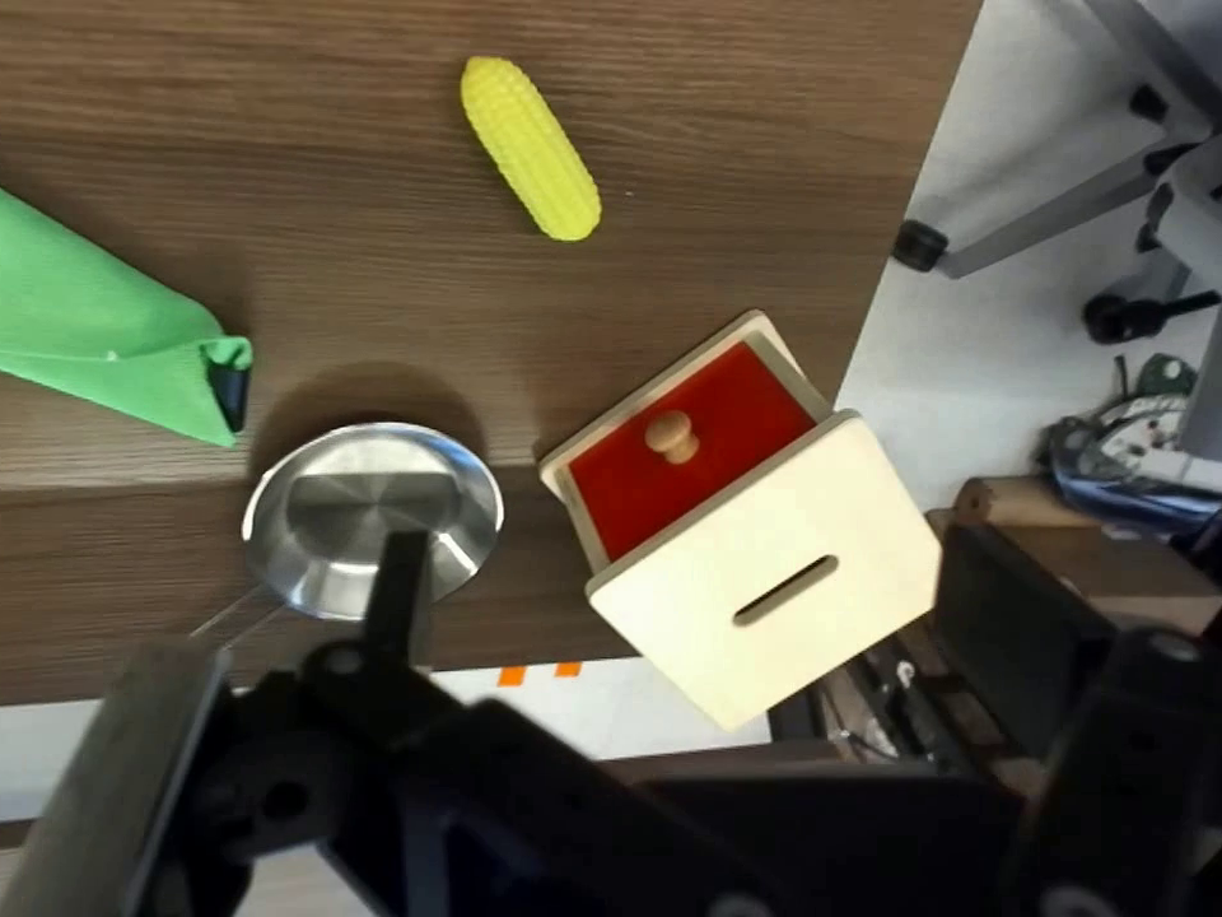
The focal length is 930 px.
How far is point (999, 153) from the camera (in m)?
1.386
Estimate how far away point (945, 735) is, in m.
1.454
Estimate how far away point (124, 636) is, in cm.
55.4
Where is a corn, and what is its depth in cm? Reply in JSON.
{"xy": [522, 135], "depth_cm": 39.3}
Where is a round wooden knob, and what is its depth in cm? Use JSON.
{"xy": [668, 437], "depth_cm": 49.0}
